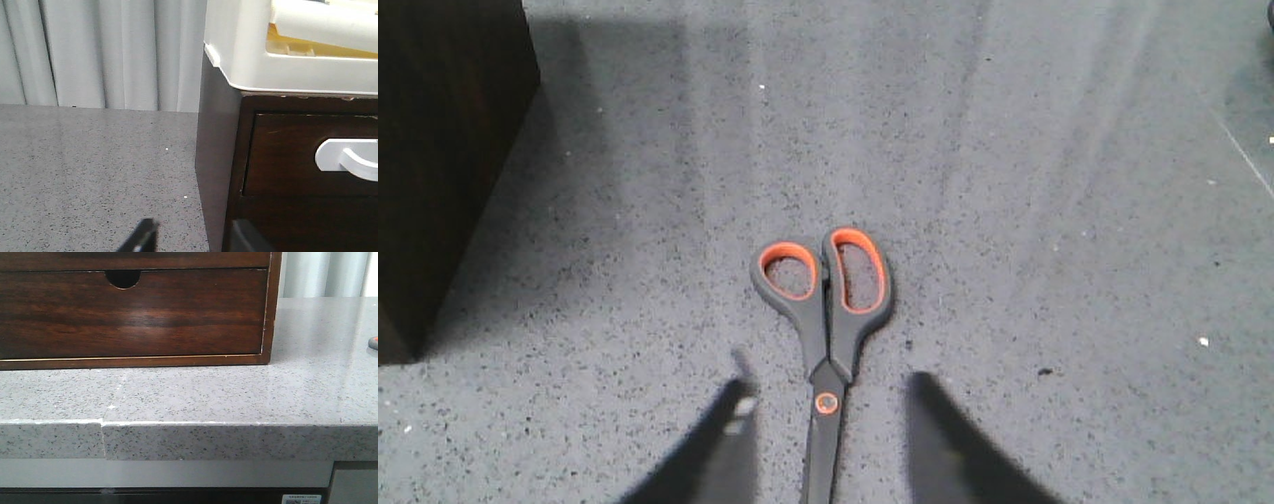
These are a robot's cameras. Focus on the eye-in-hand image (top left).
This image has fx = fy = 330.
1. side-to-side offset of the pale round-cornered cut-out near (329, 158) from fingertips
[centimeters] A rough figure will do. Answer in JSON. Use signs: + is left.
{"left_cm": -11}
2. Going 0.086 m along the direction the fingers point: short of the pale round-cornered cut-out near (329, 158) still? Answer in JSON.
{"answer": true}
